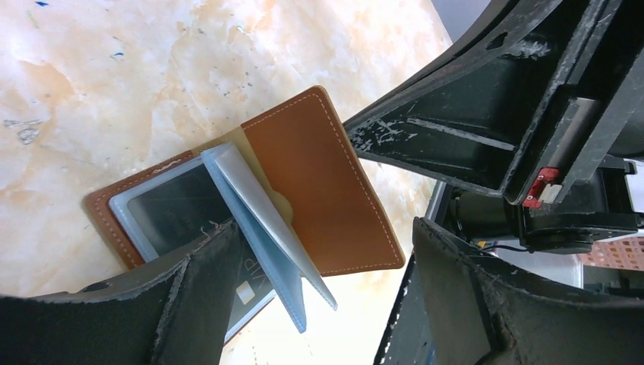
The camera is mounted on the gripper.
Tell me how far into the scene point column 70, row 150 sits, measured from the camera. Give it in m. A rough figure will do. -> 0.15 m
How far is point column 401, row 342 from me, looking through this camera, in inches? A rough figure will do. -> 11 in
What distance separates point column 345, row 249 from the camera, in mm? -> 174 mm
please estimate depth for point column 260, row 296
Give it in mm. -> 192 mm
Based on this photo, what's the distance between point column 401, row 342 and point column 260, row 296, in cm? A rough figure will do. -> 16 cm
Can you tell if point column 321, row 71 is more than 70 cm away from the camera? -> no
